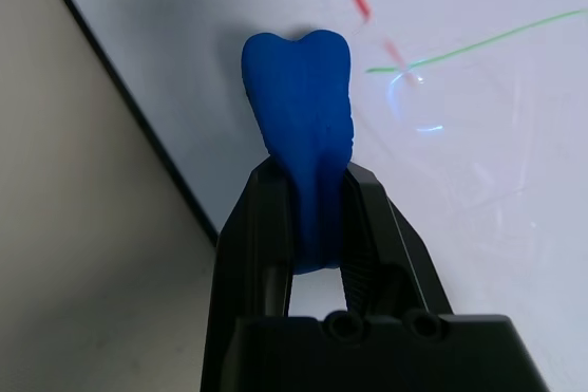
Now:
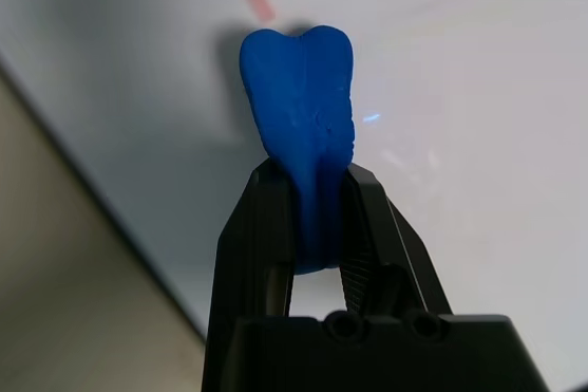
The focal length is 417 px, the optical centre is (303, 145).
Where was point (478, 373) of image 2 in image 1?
on the gripper
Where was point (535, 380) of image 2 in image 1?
on the gripper
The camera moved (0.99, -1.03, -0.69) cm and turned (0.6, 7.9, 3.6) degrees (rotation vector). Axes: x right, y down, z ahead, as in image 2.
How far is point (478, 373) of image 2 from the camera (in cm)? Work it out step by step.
Match in image 1: it moves with the camera, so can't triangulate
Depth ≈ 6.0 cm
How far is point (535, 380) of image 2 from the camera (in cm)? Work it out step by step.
Match in image 1: it moves with the camera, so can't triangulate
Depth ≈ 6.0 cm
